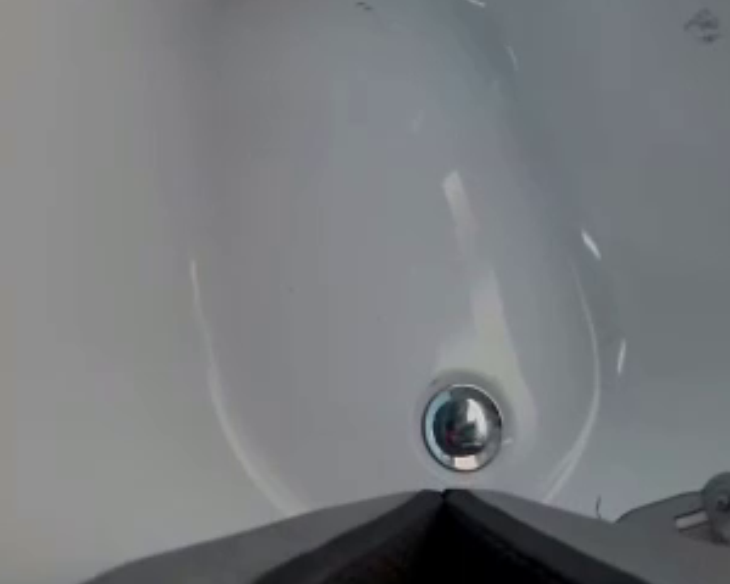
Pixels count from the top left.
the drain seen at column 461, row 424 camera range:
26.8cm
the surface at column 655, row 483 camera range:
23.6cm
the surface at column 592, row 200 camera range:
33.5cm
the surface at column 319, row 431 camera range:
25.1cm
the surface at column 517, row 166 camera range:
36.9cm
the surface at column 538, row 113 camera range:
39.5cm
